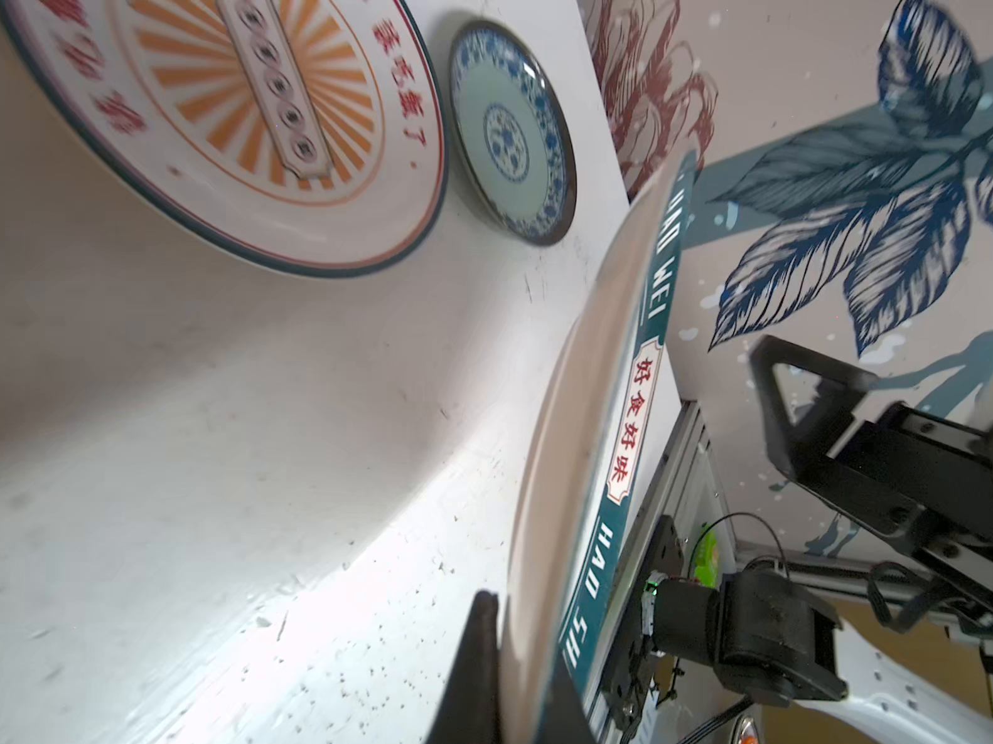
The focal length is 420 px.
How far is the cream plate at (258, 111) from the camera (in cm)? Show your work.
Physical size ≈ 16.4 cm
Opposite edges: (82, 138), (444, 138)
Size in pixels = 444 - 82 = 362 px
Distance = focal length · physical size / size in pixels = 420 · 16.4 / 362 = 19.0 cm
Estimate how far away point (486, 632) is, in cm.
7.9
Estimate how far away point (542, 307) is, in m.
0.34
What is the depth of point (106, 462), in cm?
13.8
